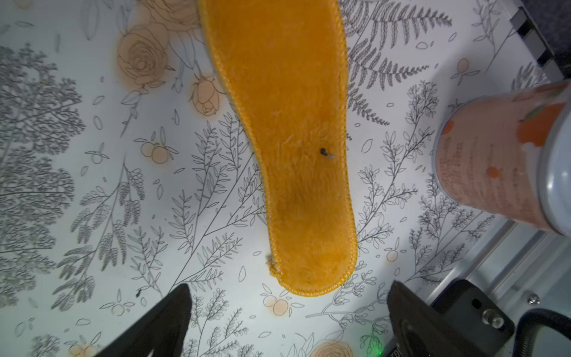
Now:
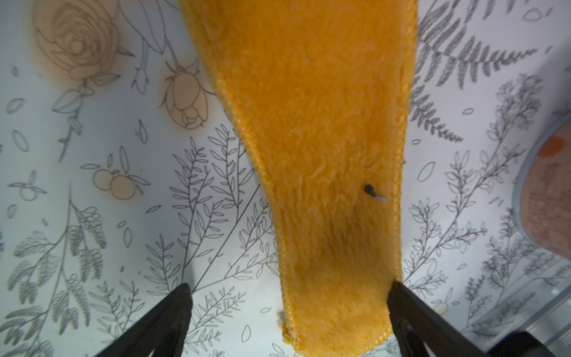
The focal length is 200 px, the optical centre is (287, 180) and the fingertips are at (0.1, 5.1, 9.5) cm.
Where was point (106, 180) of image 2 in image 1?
[149, 150]
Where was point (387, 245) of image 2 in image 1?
[339, 191]
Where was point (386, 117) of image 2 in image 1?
[331, 105]
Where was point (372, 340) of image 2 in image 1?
[338, 276]
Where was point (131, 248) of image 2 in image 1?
[161, 200]
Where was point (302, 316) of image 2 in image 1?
[283, 250]
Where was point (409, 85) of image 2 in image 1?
[345, 86]
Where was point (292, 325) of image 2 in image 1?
[277, 260]
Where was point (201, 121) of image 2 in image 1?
[214, 110]
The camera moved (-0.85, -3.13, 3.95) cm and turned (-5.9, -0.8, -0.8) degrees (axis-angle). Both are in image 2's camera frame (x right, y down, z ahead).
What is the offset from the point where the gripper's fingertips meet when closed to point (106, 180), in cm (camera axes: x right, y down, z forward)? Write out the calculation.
In image 1: (149, 150)
Lens distortion: small
With the camera's turn undone = (149, 150) rotated by (5.9, 0.8, 0.8) degrees = (151, 127)
Disparity in y = 127 − 180 = -53 px
Pixels from centre = 127 − 180 = -53 px
Depth = (focal length × move down − pixels from centre × move ahead) ÷ disparity = (200 × (-3.13) − (-53) × 3.95) ÷ (-53) = (-626 − (-209.35)) ÷ (-53) = -416.65 ÷ (-53) = 7.9 cm
Right of the camera = (x − centre x) × depth ÷ focal length = (106 − 287) × 7.9 ÷ 200 = -7.1 cm
Down from the camera = (y − centre y) × depth ÷ focal length = (180 − 180) × 7.9 ÷ 200 = 0.0 cm
Offset = (right, down, depth) − fingertips = (-7.1, 0.0, 7.9) − (0.1, 5.1, 9.5) = (-7.2, -5.1, -1.6) cm
If I closed now, would that point be between the fingertips? no
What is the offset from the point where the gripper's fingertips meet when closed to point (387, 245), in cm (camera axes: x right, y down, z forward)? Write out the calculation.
In image 1: (339, 191)
Lens distortion: small
With the camera's turn undone = (339, 191) rotated by (5.9, 0.8, 0.8) degrees = (342, 171)
Disparity in y = 171 − 245 = -74 px
Pixels from centre = 171 − 180 = -9 px
Depth = (focal length × move down − pixels from centre × move ahead) ÷ disparity = (200 × (-3.13) − (-9) × 3.95) ÷ (-74) = (-626 − (-35.55)) ÷ (-74) = -590.45 ÷ (-74) = 8.0 cm
Right of the camera ≈ 4.0 cm
Down from the camera ≈ 2.4 cm
Offset = (right, down, depth) − fingertips = (4.0, 2.4, 8.0) − (0.1, 5.1, 9.5) = (3.9, -2.7, -1.5) cm
If I closed now, would that point be between the fingertips? no
